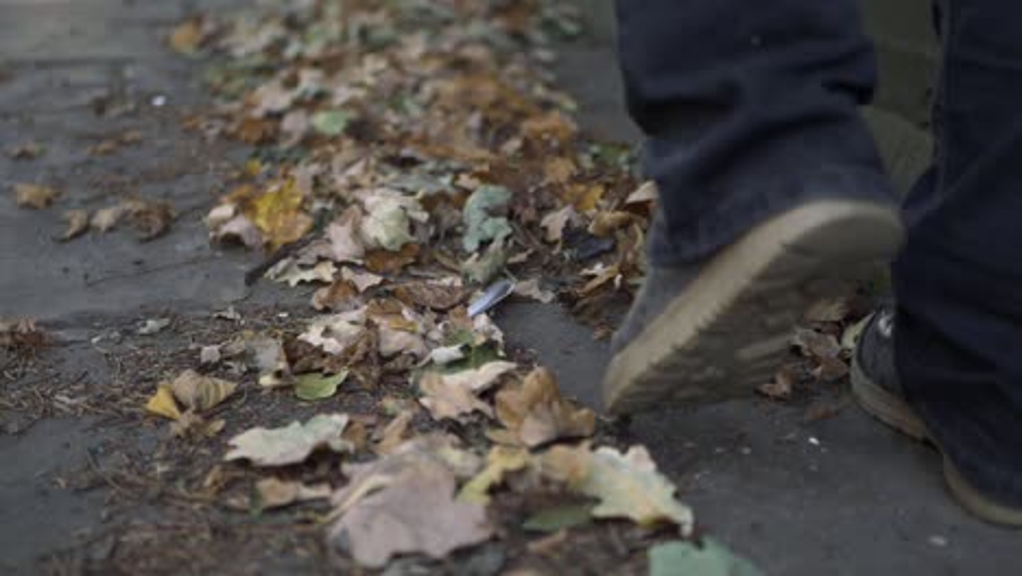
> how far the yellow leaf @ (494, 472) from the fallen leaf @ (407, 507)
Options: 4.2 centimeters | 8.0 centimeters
8.0 centimeters
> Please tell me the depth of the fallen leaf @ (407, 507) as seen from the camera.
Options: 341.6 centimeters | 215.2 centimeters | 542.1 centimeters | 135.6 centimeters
135.6 centimeters
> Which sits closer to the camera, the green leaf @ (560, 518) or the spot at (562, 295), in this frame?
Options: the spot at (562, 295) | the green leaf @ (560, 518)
the green leaf @ (560, 518)
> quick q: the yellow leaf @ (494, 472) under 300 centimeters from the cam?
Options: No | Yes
Yes
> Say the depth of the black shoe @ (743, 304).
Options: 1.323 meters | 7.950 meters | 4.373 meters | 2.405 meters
1.323 meters
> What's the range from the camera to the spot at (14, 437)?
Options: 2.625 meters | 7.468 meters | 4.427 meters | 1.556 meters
1.556 meters
